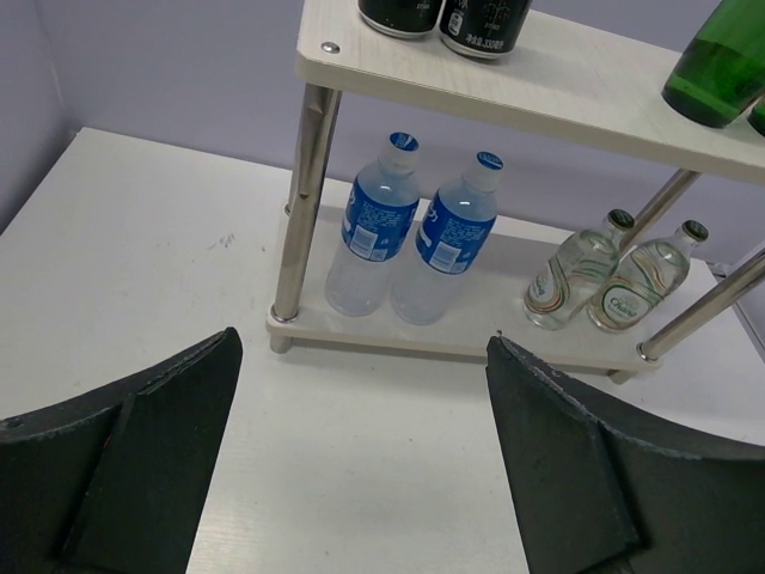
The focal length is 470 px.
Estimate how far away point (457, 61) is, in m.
0.328
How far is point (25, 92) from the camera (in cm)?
57.4
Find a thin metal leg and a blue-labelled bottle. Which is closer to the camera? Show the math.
Thin metal leg: pixel (319, 101), depth ≈ 30.9 cm
Blue-labelled bottle: pixel (456, 227), depth ≈ 42.3 cm
Depths: 30.9 < 42.3
Answer: thin metal leg
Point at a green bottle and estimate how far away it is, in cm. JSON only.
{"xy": [715, 80], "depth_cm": 34.9}
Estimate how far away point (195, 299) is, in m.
0.555
